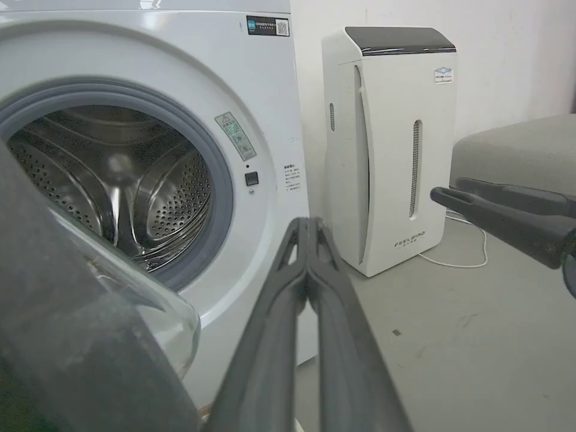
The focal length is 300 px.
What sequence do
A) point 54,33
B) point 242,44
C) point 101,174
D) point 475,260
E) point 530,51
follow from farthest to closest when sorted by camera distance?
1. point 530,51
2. point 475,260
3. point 101,174
4. point 242,44
5. point 54,33

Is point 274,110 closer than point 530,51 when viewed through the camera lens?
Yes

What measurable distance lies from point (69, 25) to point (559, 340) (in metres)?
1.112

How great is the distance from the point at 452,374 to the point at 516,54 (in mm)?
1628

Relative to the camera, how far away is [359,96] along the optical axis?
74.4 centimetres

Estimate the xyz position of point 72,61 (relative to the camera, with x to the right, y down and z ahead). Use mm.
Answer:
(-257, -185, 354)

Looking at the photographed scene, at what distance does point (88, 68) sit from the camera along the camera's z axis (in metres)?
0.363

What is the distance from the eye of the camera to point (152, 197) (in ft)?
2.579

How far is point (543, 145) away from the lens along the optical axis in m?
0.979

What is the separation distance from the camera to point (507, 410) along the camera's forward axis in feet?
1.769

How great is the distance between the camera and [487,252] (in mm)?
1015

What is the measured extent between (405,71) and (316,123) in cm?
40.2

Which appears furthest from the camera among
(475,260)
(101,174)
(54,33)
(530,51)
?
(530,51)

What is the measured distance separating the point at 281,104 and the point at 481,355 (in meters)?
0.725

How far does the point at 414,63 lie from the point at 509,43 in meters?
1.076

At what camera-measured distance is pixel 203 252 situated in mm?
507

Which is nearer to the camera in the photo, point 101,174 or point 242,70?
point 242,70

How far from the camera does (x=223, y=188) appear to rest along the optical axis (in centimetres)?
48.3

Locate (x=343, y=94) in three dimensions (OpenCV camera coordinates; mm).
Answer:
(152, -336, 791)

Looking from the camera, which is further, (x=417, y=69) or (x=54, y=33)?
(x=417, y=69)

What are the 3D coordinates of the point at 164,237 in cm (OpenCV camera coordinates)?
(-33.5, 6.0, 82.8)

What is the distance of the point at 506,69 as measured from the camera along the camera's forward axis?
136.9cm

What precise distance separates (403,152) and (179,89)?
631mm
